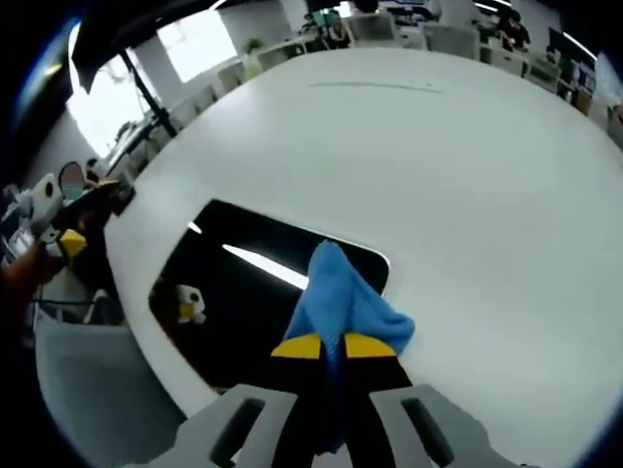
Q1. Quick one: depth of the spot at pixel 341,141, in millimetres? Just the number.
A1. 243

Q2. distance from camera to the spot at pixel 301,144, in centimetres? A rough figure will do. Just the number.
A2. 26

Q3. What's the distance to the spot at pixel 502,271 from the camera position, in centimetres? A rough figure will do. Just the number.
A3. 11

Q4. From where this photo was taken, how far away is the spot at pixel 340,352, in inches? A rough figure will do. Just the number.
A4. 3

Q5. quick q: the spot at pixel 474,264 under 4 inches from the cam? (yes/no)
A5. No

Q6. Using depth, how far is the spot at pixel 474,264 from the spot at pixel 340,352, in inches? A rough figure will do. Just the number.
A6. 5

